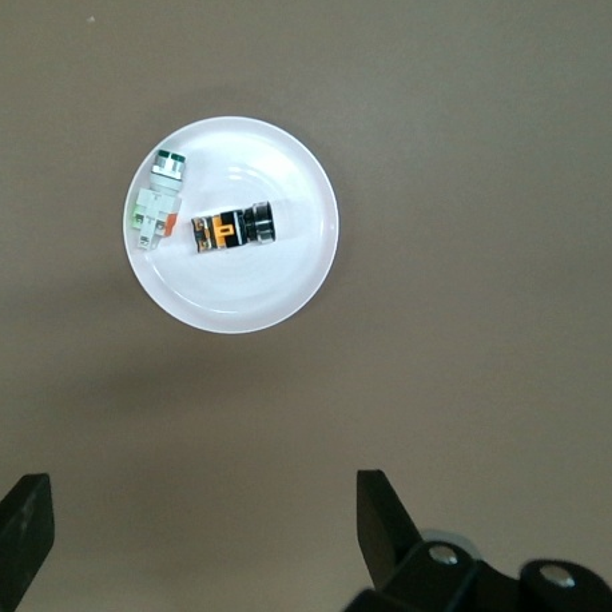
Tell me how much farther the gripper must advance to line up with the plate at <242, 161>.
0.298 metres
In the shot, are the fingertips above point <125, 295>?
no
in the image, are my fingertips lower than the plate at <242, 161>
yes
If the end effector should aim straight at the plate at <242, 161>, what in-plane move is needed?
0.017 metres to the right, 0.140 metres up
